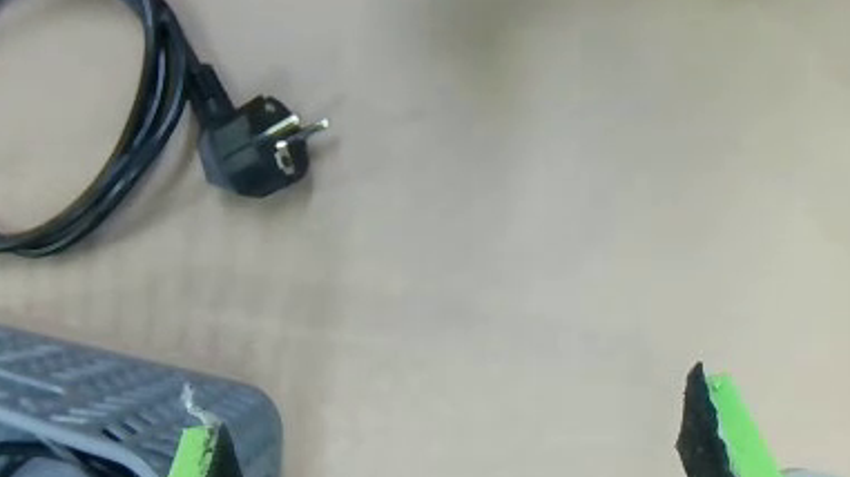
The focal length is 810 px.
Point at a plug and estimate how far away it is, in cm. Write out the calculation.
Pixel: (253, 145)
Endpoints: (221, 185), (263, 96)
Size in the image = √((263 - 221)² + (185 - 96)²) = 98 px
Actual size ≈ 3.8 cm
Distance = focal length · actual size / size in the image = 810 · 3.8 / 98 = 31.4 cm
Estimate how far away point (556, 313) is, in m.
0.323
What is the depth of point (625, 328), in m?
0.321
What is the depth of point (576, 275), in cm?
32.2
